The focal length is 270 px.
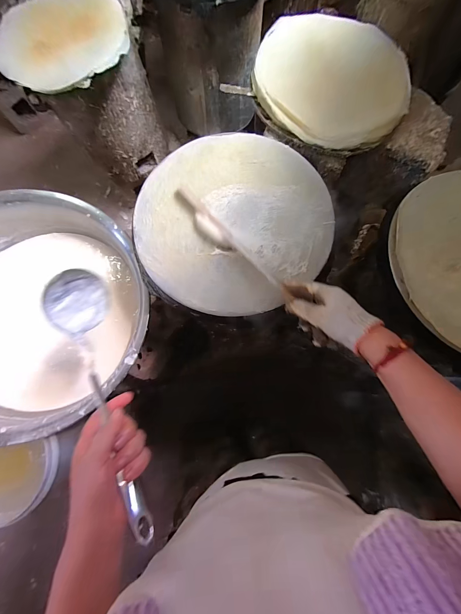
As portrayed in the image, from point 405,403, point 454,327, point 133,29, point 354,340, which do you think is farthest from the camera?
point 133,29

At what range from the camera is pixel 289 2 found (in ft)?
3.599

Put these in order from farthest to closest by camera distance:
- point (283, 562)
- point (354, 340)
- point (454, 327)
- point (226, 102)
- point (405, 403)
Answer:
1. point (226, 102)
2. point (454, 327)
3. point (354, 340)
4. point (405, 403)
5. point (283, 562)

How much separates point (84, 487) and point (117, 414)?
76 mm

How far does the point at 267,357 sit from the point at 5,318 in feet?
2.702

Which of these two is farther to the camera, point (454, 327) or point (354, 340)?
point (454, 327)

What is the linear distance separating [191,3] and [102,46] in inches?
11.05

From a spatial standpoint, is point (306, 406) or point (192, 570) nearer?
point (192, 570)

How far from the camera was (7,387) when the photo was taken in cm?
72.7

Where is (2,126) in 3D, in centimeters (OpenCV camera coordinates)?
(-136.2, -107.8, 161.4)

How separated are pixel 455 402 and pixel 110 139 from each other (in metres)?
1.247

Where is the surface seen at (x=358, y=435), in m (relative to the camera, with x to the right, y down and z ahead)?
(0.604, 0.609, 1.278)

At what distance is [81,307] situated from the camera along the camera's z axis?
16.68 inches

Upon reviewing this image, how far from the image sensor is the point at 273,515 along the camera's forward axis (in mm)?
268

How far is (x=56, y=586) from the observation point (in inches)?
10.12

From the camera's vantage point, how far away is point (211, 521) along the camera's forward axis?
28.3cm

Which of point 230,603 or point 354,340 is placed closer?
point 230,603

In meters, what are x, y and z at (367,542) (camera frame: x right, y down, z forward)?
(0.090, 0.154, 0.176)

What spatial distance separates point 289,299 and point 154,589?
0.355 meters

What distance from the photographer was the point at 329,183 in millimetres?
777

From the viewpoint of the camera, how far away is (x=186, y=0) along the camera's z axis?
0.765 metres

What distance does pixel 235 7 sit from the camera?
0.805 meters

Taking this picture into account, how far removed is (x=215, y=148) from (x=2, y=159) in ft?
5.863
